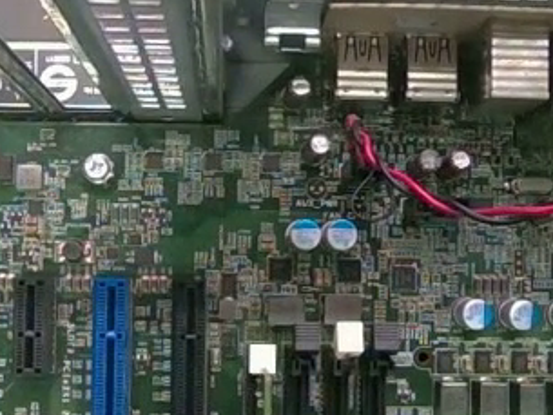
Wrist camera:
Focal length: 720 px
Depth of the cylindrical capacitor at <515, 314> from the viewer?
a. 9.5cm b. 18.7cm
b
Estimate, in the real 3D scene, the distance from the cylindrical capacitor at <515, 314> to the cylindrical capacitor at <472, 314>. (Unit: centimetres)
1.2cm.
